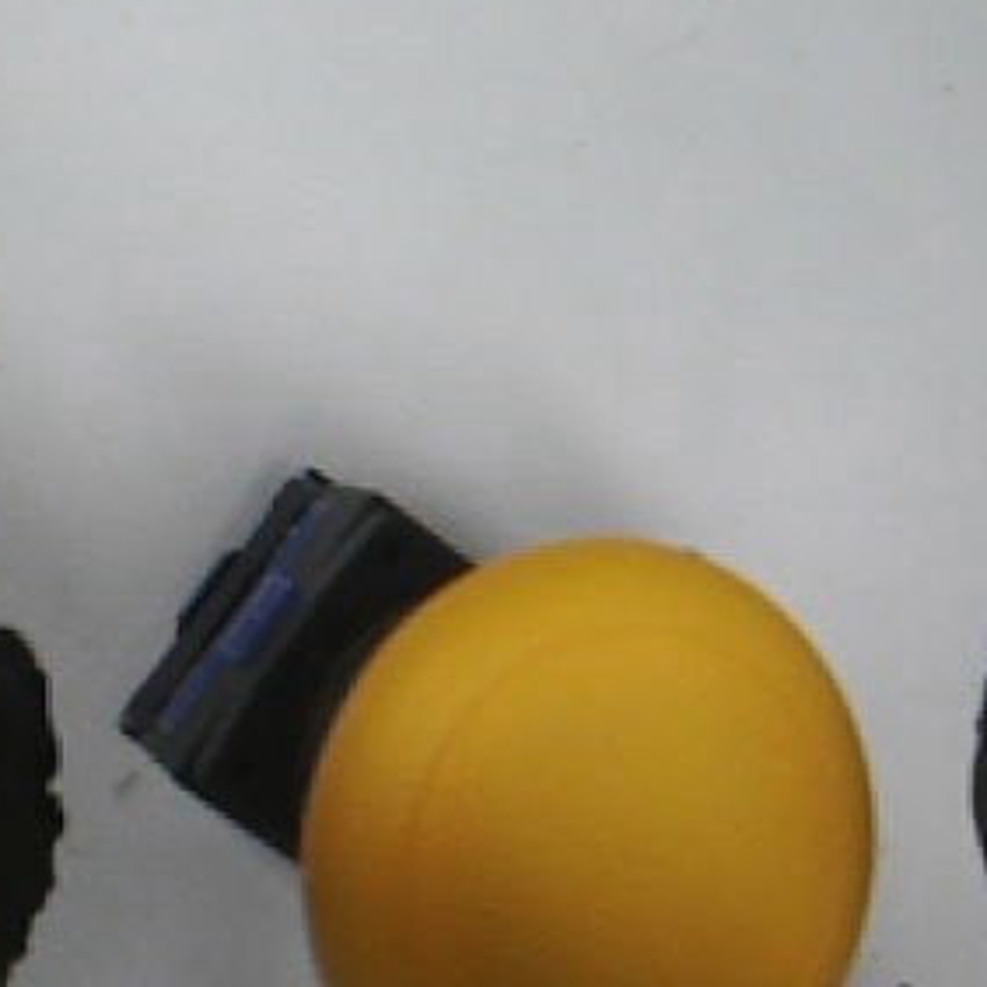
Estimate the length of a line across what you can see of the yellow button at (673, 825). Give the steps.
Physical size ≈ 3.9 cm
Endpoints: (316, 945), (867, 761)
Size in the image = sqrt((867 - 316)^2 + (945 - 761)^2) = 581 px
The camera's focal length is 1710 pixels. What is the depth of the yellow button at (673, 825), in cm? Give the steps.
Depth = focal length * physical size / size in the image = 1710 * 3.9 / 581 = 11.5 cm
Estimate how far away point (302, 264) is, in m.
0.183
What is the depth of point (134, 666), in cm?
17.4
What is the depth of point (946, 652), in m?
0.207
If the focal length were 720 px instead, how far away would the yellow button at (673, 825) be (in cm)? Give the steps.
Depth = focal length * physical size / size in the image = 720 * 3.9 / 581 = 4.8 cm
